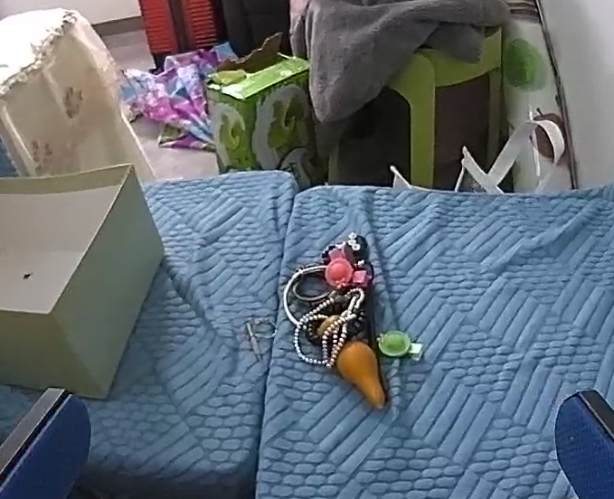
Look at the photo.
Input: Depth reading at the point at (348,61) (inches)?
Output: Somewhere near 31.9 inches.
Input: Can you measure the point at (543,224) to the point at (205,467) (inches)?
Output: 15.6 inches
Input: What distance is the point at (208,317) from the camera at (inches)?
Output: About 18.3 inches from the camera.
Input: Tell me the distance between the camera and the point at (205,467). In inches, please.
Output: Depth: 14.7 inches.
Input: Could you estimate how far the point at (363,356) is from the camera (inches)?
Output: I'd say 15.9 inches.
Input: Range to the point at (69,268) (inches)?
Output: Around 21.3 inches.
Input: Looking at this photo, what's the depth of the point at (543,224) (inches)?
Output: Looks like 21.0 inches.
